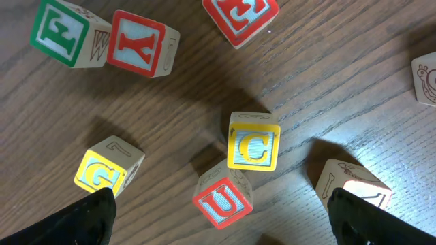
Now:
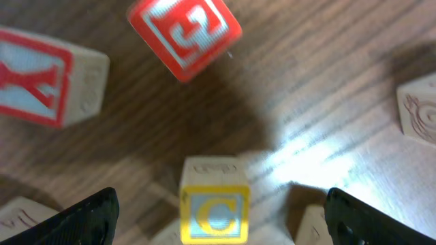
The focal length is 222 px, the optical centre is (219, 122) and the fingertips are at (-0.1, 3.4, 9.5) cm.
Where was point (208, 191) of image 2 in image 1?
[249, 128]
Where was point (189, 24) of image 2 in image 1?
[243, 5]
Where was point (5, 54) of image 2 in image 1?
[124, 27]
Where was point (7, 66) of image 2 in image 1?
[125, 35]
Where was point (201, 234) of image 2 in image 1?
[242, 161]
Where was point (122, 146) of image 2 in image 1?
[184, 100]
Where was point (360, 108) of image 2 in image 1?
[377, 76]
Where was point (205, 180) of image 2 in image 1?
[246, 121]
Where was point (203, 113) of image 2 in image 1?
[246, 76]
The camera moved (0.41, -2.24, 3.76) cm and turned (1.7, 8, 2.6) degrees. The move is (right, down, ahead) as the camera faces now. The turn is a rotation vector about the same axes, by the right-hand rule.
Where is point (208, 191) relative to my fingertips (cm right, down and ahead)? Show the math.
Same point in image 1: (249, 128)
Lens distortion: small
With the camera's turn undone = (249, 128) rotated by (-1.7, -8, -2.6) degrees = (218, 134)
Parallax in y = 134 - 191 = -57 px
Pixels from centre = 134 - 122 = 12 px
Depth = (focal length * move down - pixels from centre * move ahead) / parallax = (222 * (-2.24) - 12 * 3.76) / (-57) = (-497.28 - 45.12) / (-57) = -542.4 / (-57) = 9.5 cm
Right of the camera = (x - centre x) * depth / focal length = (208 - 219) * 9.5 / 222 = -0.5 cm
Down from the camera = (y - centre y) * depth / focal length = (191 - 122) * 9.5 / 222 = 3.0 cm
From the fingertips = (right, down, depth) - fingertips = (-0.5, 3.0, 9.5) - (-0.1, 3.4, 9.5) = (-0.4, -0.4, 0.0) cm
Between the fingers? yes
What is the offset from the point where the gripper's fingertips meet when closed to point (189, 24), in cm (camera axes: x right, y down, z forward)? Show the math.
Same point in image 1: (243, 5)
Lens distortion: small
With the camera's turn undone = (243, 5) rotated by (-1.7, -8, -2.6) degrees = (207, 13)
Parallax in x = 207 - 189 = 18 px
Pixels from centre = 207 - 219 = -12 px
Depth = (focal length * move right - pixels from centre * move ahead) / parallax = (222 * 0.41 - (-12) * 3.76) / 18 = (91.02 - (-45.12)) / 18 = 136.14 / 18 = 7.6 cm
Right of the camera = (x - centre x) * depth / focal length = (189 - 219) * 7.6 / 222 = -1.0 cm
Down from the camera = (y - centre y) * depth / focal length = (24 - 122) * 7.6 / 222 = -3.4 cm
From the fingertips = (right, down, depth) - fingertips = (-1.0, -3.4, 7.6) - (-0.1, 3.4, 9.5) = (-0.9, -6.8, -1.9) cm
Between the fingers? no
